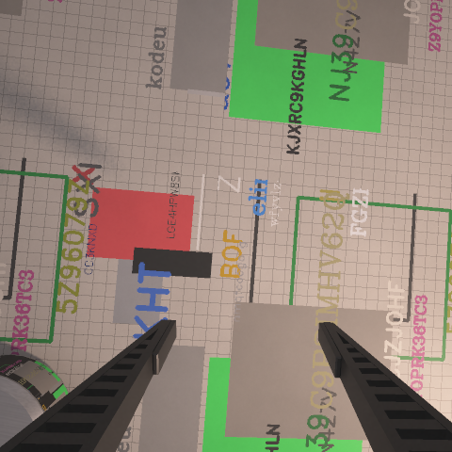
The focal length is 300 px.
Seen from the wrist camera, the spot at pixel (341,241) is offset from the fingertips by 7 cm right.
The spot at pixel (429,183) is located 19 cm from the end effector's fingertips.
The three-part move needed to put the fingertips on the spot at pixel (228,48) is 1 cm left, 16 cm up and 11 cm forward.
